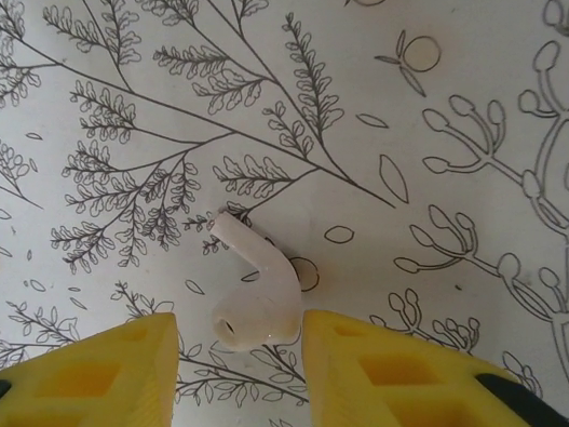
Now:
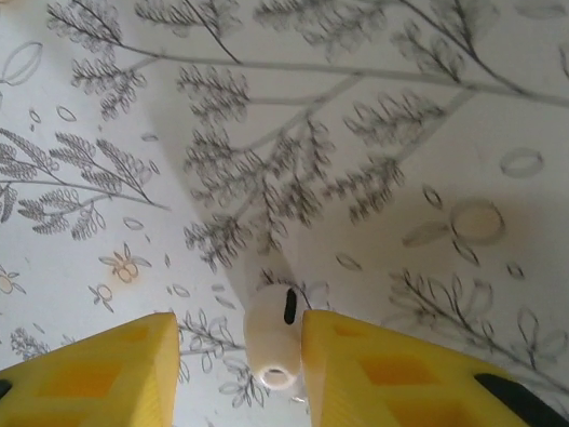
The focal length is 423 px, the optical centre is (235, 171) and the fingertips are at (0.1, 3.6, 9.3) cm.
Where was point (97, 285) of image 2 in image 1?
out of view
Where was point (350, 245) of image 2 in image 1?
[198, 273]
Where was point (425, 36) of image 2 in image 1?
[289, 116]
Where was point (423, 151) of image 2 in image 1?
[270, 208]
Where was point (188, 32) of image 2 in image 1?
[90, 50]
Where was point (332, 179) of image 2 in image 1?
[193, 213]
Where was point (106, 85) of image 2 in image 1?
out of view
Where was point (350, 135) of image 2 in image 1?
[215, 180]
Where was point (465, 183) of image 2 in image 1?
[297, 240]
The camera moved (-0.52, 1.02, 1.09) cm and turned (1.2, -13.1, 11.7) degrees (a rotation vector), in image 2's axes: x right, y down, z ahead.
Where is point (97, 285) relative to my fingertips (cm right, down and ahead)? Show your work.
Match in image 1: out of view, so can't triangulate
Estimated depth ≈ 13.7 cm
Right of the camera = (x - centre x) · depth / focal length = (97 - 235) · 13.7 / 423 = -4.5 cm
Down from the camera = (y - centre y) · depth / focal length = (285 - 171) · 13.7 / 423 = 3.7 cm
From the fingertips = (right, down, depth) - fingertips = (-4.5, 3.7, 13.7) - (0.1, 3.6, 9.3) = (-4.6, 0.1, 4.4) cm
Would closing now pinch that exact spot? no
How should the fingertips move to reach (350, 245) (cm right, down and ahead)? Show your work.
Match in image 1: (198, 273)
Lens distortion: small
With the camera's turn undone = (198, 273) rotated by (-1.2, 13.1, -11.7) degrees = (318, 279)
Shift in y = 279 - 245 = 34 px
Pixels from centre = 279 - 171 = 108 px
Depth = (focal length · move down - pixels from centre · move ahead) / shift = (423 · 1.02 - 108 · 1.09) / 34 = (431.46 - 117.72) / 34 = 313.74 / 34 = 9.2 cm
Right of the camera = (x - centre x) · depth / focal length = (350 - 235) · 9.2 / 423 = 2.5 cm
Down from the camera = (y - centre y) · depth / focal length = (245 - 171) · 9.2 / 423 = 1.6 cm
From the fingertips = (right, down, depth) - fingertips = (2.5, 1.6, 9.2) - (0.1, 3.6, 9.3) = (2.4, -2.0, -0.1) cm
Would closing now pinch that exact spot? maybe
